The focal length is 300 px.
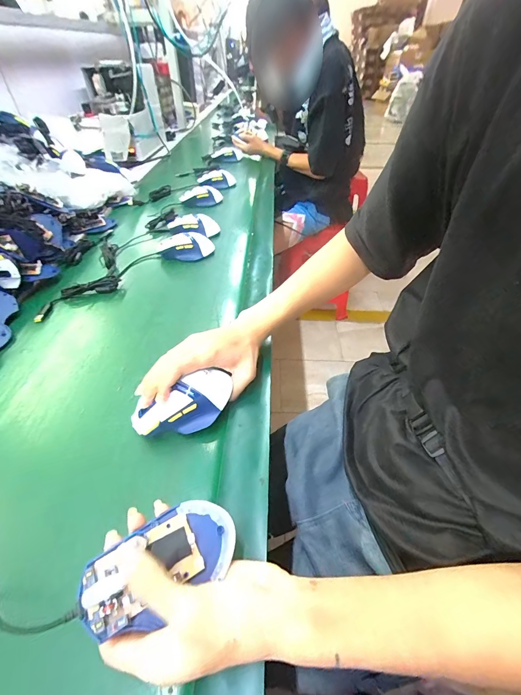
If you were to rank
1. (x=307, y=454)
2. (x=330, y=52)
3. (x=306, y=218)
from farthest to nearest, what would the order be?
(x=306, y=218) > (x=330, y=52) > (x=307, y=454)

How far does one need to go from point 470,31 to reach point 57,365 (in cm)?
54.3

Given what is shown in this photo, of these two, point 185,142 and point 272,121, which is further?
point 185,142

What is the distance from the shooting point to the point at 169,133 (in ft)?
4.66

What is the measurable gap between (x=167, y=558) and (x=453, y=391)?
28.6cm

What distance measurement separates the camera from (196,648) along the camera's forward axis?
0.590 feet

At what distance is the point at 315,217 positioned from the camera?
1.26 metres

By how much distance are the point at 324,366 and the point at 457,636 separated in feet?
3.97

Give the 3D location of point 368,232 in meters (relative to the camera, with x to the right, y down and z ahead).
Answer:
(0.134, -0.143, 0.372)

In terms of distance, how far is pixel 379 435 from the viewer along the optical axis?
1.210ft

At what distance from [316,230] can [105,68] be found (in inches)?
36.17

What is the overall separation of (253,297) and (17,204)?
0.48 metres

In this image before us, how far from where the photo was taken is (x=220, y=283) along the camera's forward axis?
23.36 inches

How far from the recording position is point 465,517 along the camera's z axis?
0.983ft

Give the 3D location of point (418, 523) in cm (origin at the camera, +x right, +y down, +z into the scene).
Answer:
(16.7, 18.7, 31.8)

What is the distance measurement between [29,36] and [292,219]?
0.96m

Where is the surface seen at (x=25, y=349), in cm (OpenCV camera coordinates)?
(-35.2, 0.3, 45.1)

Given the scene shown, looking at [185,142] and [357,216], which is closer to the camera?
[357,216]

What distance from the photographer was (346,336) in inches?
59.97

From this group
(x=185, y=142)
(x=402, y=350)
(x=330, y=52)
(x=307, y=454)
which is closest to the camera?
(x=402, y=350)

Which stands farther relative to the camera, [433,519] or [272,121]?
[272,121]

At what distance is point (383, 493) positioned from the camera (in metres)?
0.35

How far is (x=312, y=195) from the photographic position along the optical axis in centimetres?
122.2
